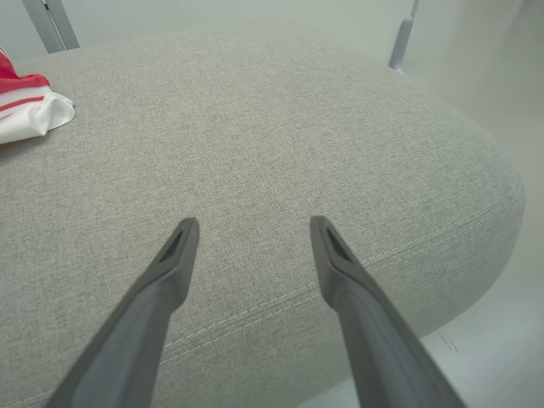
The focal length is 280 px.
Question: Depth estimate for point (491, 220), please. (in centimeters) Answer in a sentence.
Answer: Point (491, 220) sits 24.0 cm from the camera.

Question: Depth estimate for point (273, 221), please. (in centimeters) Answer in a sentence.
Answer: Point (273, 221) sits 19.1 cm from the camera.

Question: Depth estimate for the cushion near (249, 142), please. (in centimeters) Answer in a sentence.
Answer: The cushion near (249, 142) sits 23.0 cm from the camera.

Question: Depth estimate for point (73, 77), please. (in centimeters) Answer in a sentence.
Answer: Point (73, 77) sits 27.8 cm from the camera.

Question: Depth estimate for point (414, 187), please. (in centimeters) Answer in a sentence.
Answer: Point (414, 187) sits 22.7 cm from the camera.

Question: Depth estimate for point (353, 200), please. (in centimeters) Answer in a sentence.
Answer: Point (353, 200) sits 21.0 cm from the camera.

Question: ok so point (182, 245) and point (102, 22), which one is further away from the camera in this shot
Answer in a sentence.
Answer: Comparing point (102, 22) and point (182, 245), the more distant object is point (102, 22).

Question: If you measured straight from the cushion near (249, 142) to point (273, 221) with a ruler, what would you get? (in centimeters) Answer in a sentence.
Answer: Between the cushion near (249, 142) and point (273, 221), the distance is 7.6 cm.

